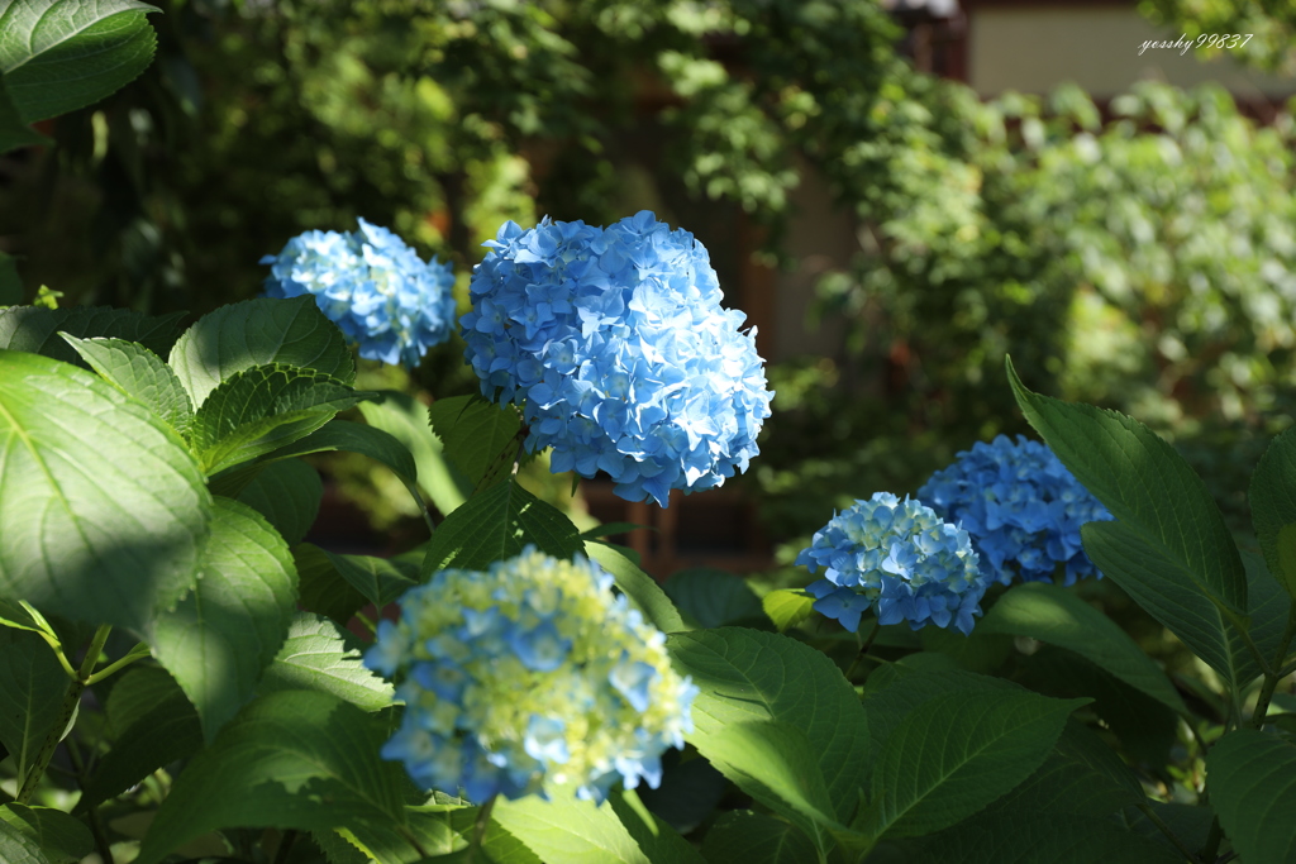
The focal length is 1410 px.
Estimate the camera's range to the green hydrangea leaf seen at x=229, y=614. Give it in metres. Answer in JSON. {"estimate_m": 0.580}
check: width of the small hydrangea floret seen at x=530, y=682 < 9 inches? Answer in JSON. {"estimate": true}
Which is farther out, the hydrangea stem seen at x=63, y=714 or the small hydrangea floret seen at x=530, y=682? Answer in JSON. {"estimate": "hydrangea stem"}
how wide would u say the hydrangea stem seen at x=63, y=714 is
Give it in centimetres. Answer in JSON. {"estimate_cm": 0.7}
